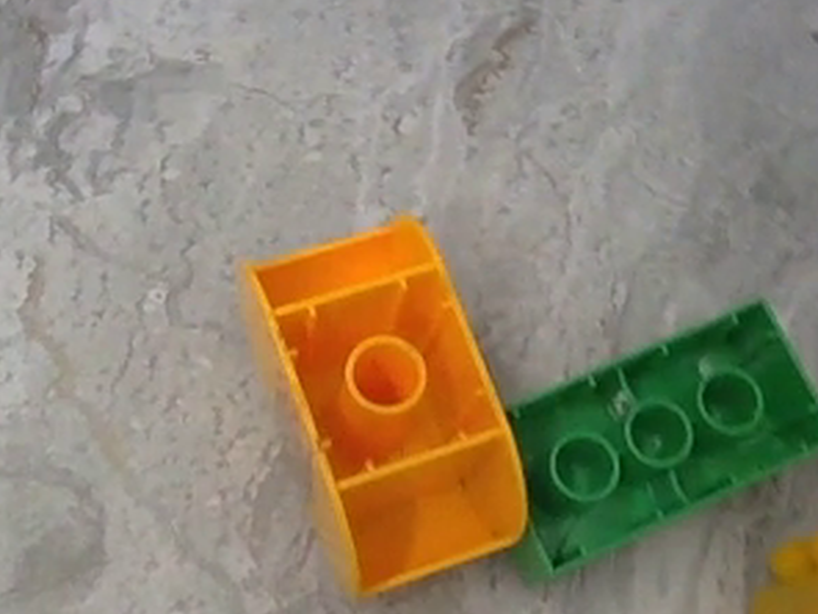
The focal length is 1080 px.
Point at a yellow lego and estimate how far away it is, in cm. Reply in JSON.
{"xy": [363, 338], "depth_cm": 18.4}
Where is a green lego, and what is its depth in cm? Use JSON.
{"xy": [700, 416], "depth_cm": 20.4}
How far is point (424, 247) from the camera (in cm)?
18.4
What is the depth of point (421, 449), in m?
0.183
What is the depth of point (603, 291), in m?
0.231
